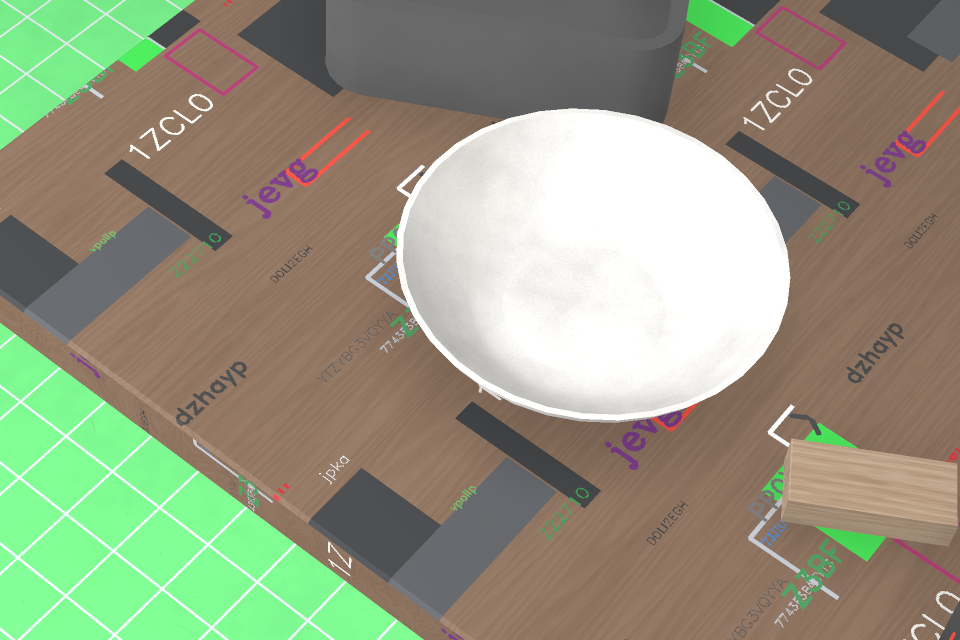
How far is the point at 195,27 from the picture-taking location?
107.0 centimetres

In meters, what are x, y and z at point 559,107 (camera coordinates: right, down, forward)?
(0.040, -0.108, 1.032)

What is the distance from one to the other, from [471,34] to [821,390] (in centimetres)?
24.4

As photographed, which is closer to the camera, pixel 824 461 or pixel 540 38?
pixel 824 461

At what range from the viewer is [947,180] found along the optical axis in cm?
104.1

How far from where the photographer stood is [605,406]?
3.040 feet

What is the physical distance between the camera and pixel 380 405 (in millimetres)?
936

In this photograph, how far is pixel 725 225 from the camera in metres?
0.979

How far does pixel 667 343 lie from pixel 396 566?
0.175 meters

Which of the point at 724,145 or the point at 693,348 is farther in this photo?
the point at 724,145

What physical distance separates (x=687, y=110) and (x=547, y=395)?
0.677 feet

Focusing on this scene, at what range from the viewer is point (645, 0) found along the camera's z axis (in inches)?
43.30

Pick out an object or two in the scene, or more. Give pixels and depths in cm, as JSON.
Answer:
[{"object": "block", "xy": [870, 492], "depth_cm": 90.2}]

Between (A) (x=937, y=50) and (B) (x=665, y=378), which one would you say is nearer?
(B) (x=665, y=378)

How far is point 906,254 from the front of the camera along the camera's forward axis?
39.76 inches

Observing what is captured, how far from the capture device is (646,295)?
97.9 centimetres

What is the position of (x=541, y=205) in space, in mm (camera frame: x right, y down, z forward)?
(30, -56, 998)

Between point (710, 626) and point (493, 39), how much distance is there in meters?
0.312
